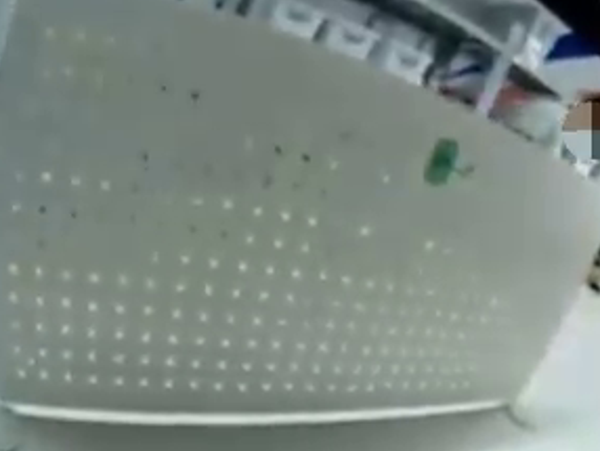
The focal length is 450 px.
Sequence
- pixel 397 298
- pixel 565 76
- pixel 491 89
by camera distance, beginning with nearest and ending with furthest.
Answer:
1. pixel 397 298
2. pixel 491 89
3. pixel 565 76

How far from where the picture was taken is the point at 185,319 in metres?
0.389

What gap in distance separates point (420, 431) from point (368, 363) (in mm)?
128

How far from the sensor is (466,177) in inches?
16.54

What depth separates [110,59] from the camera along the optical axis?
0.968 ft

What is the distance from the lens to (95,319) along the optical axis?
361 mm

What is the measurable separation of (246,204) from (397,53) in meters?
2.198

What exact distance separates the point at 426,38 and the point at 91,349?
306.7cm

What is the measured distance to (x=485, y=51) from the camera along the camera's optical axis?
2781mm

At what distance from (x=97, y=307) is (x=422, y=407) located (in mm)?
418

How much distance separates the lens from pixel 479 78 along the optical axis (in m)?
2.940

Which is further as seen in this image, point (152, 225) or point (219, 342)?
point (219, 342)

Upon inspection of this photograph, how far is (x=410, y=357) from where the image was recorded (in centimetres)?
49.2

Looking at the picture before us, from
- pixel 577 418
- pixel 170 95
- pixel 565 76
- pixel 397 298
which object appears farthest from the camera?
pixel 565 76

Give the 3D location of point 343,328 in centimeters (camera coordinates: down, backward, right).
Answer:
(10.4, -44.7, 4.3)

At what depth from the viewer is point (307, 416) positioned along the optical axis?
47.6 centimetres

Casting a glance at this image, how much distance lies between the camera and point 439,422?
1.718 ft

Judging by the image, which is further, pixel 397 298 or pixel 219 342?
pixel 397 298

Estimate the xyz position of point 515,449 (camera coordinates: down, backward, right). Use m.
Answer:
(0.301, -0.492, 0.277)

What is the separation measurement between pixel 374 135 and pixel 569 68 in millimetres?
3909

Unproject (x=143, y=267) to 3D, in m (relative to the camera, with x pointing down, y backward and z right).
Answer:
(0.029, -0.360, -0.133)

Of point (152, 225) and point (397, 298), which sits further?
point (397, 298)

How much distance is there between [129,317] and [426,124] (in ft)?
1.023
